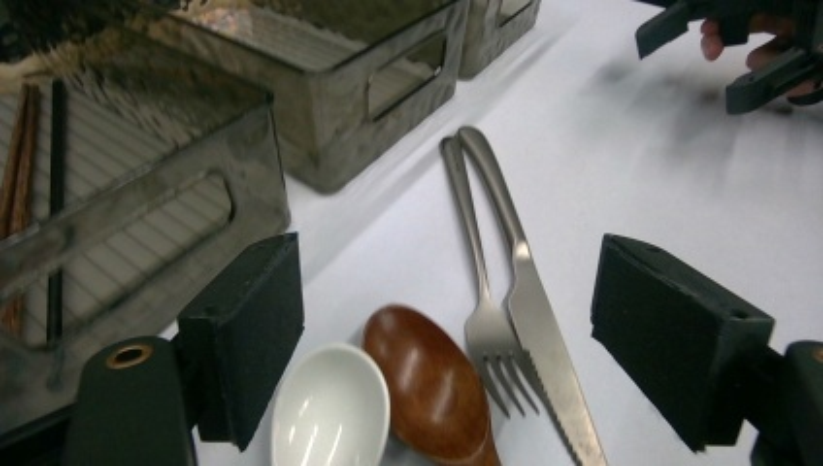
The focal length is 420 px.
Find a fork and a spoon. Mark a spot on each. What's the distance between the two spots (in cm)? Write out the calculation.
Fork: at (495, 352), depth ≈ 18.8 cm
Spoon: at (441, 420), depth ≈ 15.9 cm
Gap in the image plane ≈ 3.2 cm
Depth gap = 18.8 - 15.9 = 2.9 cm
Total distance = sqrt(gap in the image plane^2 + depth gap^2) = sqrt(3.2^2 + 2.9^2) = 4.3 cm
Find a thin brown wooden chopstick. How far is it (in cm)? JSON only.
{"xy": [26, 121], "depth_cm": 26.7}
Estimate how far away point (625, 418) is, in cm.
17.6
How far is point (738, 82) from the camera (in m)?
0.247
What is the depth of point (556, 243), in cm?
23.7
